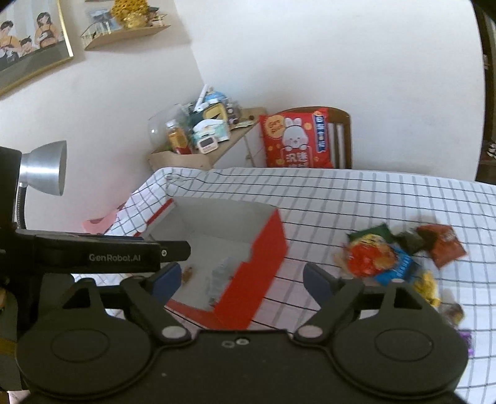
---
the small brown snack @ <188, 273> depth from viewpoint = 45.7 cm.
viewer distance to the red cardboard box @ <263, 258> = 35.7 cm.
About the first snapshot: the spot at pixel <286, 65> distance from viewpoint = 98.3 cm.
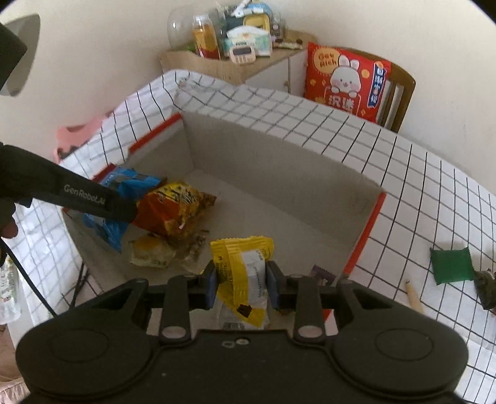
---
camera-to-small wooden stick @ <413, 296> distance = 20.8 cm.
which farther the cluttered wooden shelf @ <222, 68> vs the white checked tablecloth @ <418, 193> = The cluttered wooden shelf.
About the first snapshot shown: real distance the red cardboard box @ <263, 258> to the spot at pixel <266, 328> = 11.2 cm.
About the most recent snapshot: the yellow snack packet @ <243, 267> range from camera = 12.4 cm.
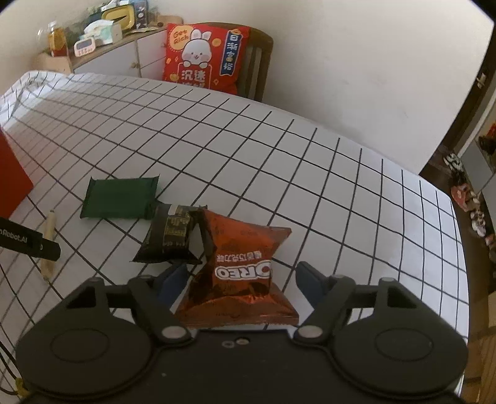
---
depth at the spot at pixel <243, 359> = 4.8 cm.
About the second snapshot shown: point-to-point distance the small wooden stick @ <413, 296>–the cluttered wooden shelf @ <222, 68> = 64.5 cm.
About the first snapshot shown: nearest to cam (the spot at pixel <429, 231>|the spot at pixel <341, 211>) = The spot at pixel <429, 231>.
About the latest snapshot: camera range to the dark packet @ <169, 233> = 17.3 cm.
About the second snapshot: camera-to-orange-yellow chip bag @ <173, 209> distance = 25.0 cm.
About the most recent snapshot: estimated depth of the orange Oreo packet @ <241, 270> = 14.0 cm.
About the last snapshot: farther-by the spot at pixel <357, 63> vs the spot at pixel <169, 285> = 56.1 cm.
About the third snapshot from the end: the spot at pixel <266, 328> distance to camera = 32.6 cm.
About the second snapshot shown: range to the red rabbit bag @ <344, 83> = 74.8 cm.
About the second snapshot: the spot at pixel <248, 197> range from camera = 31.9 cm.
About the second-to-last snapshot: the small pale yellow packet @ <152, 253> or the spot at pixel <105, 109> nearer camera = The small pale yellow packet @ <152, 253>.
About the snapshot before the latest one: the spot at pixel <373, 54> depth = 69.1 cm.
